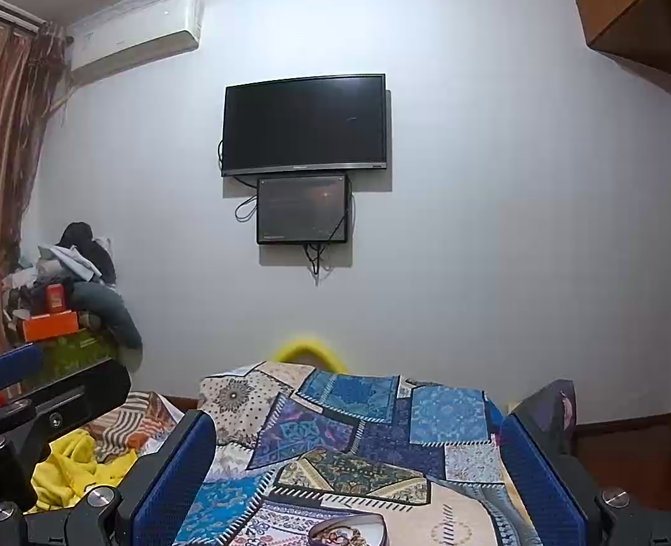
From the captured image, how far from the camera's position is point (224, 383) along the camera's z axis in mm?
922

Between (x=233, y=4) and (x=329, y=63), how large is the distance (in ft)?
2.31

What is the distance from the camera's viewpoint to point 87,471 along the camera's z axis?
2.106 feet

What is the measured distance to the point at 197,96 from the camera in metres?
1.73

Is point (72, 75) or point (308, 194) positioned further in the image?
point (72, 75)

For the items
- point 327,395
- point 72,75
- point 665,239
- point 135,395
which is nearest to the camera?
point 327,395

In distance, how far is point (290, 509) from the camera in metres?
0.49

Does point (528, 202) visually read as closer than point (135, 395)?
No

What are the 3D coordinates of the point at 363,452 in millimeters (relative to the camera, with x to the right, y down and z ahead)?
(60, 388, 783)

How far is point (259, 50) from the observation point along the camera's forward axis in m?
1.68

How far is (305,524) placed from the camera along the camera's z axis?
45.9 centimetres

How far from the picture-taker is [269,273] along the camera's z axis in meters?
1.74

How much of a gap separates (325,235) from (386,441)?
0.96 m

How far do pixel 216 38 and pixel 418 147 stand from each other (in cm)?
119.2

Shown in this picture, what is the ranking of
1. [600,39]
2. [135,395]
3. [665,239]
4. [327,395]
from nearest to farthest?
[327,395]
[135,395]
[600,39]
[665,239]

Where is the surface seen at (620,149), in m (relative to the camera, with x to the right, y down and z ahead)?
(1.375, -0.650, 1.471)

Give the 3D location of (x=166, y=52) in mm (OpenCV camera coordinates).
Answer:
(-922, -1218, 1735)

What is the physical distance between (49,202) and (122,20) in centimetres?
114.6

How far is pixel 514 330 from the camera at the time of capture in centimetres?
160.7

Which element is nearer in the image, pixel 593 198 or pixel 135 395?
pixel 135 395

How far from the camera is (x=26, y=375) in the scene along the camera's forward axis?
168mm

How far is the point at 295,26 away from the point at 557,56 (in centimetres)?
129.0

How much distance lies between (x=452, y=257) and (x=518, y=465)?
1.59m
